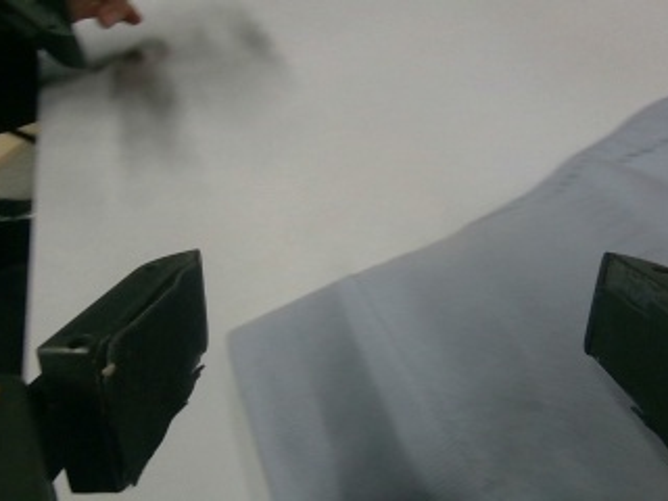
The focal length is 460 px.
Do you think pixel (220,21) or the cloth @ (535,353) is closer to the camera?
the cloth @ (535,353)
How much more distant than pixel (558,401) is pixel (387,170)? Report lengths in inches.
4.0 inches
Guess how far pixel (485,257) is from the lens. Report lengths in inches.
7.6 inches
